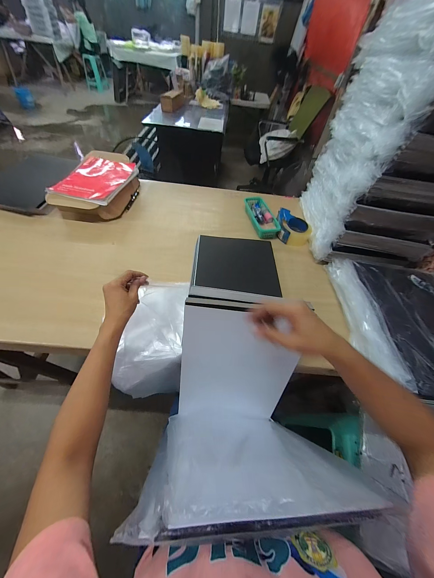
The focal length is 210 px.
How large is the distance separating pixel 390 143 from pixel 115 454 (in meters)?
1.674

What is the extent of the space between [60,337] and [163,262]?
35.7 cm

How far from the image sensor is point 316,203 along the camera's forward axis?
2.724 feet

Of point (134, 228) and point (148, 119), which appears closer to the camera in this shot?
point (134, 228)

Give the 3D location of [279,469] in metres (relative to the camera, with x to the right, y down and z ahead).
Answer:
(0.093, 0.269, 0.308)

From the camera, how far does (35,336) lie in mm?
522

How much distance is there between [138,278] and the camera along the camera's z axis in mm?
451

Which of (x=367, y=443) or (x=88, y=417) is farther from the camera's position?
(x=367, y=443)

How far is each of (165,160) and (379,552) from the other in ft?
9.300

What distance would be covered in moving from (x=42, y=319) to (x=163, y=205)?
2.060 ft

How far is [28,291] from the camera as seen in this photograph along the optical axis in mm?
604

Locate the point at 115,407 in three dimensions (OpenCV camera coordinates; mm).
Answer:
(-580, 674, 1178)

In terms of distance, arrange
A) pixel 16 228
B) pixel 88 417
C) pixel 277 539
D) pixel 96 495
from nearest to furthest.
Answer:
pixel 277 539
pixel 88 417
pixel 16 228
pixel 96 495

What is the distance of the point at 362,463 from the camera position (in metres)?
0.619

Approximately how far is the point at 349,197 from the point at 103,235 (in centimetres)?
80.7

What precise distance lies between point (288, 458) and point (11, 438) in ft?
5.501

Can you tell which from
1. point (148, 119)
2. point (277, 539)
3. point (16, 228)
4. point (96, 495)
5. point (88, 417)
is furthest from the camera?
point (148, 119)

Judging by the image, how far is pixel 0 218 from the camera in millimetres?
776

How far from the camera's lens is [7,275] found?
64.3 cm

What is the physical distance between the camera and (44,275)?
2.099 feet

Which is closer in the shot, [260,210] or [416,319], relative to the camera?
[416,319]

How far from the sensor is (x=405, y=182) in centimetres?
51.5

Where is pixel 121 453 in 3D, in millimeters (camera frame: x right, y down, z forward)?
(-524, 906, 1134)
